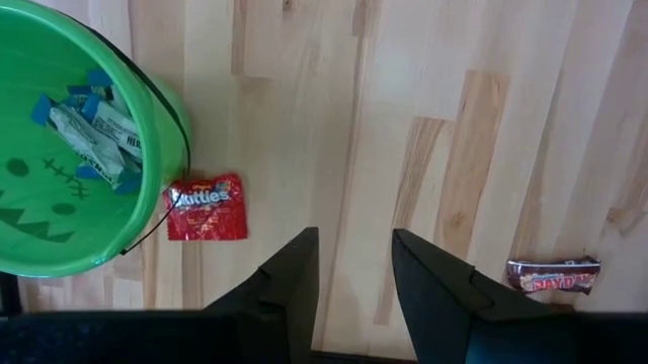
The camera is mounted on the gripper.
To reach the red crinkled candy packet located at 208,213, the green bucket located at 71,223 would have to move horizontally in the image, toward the right.
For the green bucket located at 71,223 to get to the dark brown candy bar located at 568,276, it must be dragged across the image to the right.
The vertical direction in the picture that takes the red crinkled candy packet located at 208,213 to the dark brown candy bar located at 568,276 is down.
